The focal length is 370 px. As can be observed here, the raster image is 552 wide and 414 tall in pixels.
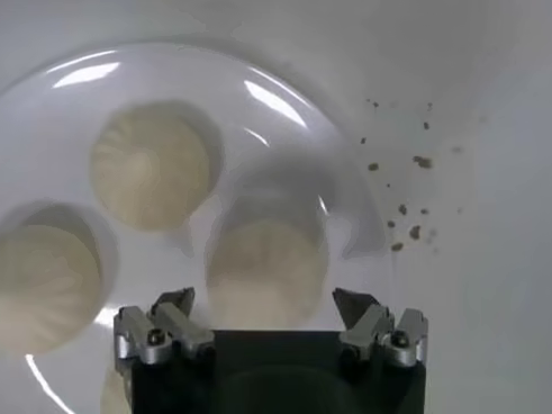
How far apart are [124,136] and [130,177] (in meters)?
0.028

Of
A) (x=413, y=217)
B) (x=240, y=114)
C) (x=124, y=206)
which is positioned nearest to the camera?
(x=124, y=206)

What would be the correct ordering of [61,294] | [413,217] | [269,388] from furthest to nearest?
[413,217] > [61,294] > [269,388]

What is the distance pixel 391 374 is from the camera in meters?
0.143

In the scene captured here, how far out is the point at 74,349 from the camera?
0.791 feet

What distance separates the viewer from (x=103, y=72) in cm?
24.8

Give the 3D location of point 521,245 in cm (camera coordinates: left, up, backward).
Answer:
(-19.2, -3.1, -30.7)

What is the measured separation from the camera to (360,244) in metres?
0.276

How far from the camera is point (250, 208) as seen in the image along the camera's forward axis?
0.269m

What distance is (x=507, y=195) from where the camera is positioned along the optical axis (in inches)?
12.15

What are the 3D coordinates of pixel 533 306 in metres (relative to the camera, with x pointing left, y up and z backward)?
(-0.200, -0.078, -0.304)

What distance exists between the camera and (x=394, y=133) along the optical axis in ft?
0.978

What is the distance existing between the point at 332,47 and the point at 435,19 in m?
0.091

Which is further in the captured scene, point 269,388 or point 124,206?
point 124,206

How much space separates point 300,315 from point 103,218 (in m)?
0.155

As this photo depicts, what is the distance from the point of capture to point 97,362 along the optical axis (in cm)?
24.3

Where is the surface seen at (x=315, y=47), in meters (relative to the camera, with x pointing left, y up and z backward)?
(-0.030, 0.124, -0.295)

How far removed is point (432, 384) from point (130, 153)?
10.79 inches

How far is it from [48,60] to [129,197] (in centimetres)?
12.5

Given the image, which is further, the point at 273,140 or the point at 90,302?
the point at 273,140

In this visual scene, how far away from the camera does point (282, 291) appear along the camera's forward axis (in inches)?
10.59

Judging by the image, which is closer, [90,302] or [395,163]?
[90,302]

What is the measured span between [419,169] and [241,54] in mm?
164
